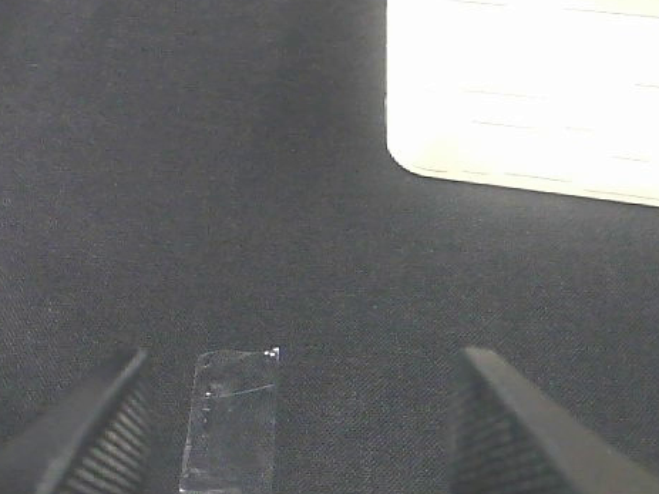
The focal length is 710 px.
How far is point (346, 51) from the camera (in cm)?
53.8
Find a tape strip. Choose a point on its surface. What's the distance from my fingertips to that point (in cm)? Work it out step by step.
Where the fingertips would meet: at (300, 400), depth ≈ 12.0 cm
Tape strip: at (229, 456), depth ≈ 35.3 cm
Forward = object depth − fingertip depth = 35.3 − 12.0 = 23.3 cm
Right of the fingertips ≈ -3.4 cm
Down from the fingertips ≈ 8.7 cm
Distance = √(forward² + right² + down²) = √(23.3² + (-3.4)² + 8.7²) = 25.1 cm
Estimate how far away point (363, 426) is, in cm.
36.1
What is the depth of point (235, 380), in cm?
37.7
